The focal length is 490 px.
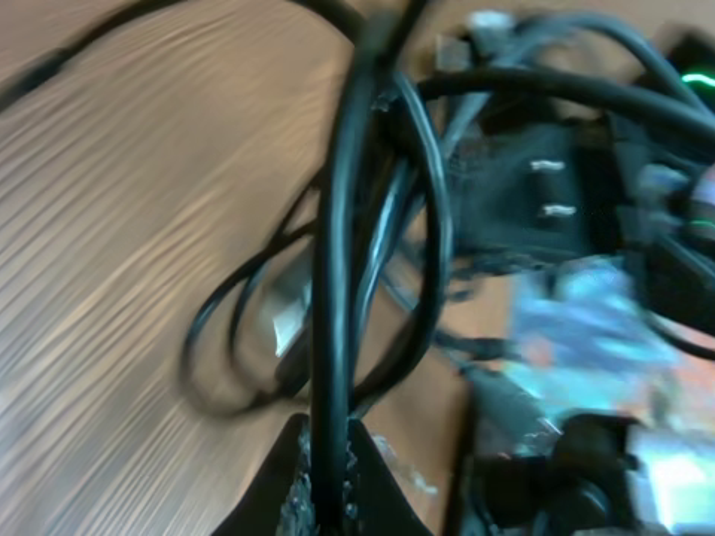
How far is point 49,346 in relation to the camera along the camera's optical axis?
284mm

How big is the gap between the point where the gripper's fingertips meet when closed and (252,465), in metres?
0.28

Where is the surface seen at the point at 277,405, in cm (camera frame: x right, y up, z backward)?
(-6.3, -10.9, -37.9)

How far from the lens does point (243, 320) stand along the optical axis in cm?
38.9

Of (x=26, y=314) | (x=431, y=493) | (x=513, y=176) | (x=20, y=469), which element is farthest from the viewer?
(x=431, y=493)

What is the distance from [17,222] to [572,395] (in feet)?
3.84

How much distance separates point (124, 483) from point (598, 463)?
334mm

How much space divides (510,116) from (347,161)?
156 mm

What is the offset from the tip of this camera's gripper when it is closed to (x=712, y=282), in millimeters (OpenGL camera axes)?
(179, 27, -149)

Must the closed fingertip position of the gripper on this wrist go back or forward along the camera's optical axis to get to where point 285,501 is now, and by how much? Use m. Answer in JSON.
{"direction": "back", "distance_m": 0.034}

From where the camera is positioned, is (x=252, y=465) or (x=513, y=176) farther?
(x=252, y=465)

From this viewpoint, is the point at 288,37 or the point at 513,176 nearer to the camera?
the point at 513,176

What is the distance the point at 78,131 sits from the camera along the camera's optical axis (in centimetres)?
35.3

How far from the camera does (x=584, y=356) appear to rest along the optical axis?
1.09 m

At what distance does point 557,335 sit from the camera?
1.07 meters

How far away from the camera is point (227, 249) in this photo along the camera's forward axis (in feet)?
1.33

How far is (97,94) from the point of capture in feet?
1.24

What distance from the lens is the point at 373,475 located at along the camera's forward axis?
6.8 centimetres

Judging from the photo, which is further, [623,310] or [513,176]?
[623,310]

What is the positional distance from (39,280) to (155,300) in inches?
2.96

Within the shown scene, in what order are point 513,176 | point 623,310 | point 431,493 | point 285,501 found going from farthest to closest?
point 623,310
point 431,493
point 513,176
point 285,501

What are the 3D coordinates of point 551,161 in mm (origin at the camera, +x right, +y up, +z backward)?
(87, 48, -222)

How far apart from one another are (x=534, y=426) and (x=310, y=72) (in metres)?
0.48

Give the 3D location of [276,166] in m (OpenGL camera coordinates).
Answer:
(-0.083, 0.104, -0.490)

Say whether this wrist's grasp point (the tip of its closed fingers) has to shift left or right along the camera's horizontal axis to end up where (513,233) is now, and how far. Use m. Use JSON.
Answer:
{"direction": "right", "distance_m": 0.073}

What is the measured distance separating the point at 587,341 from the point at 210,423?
0.94 m

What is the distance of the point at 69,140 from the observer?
1.131ft
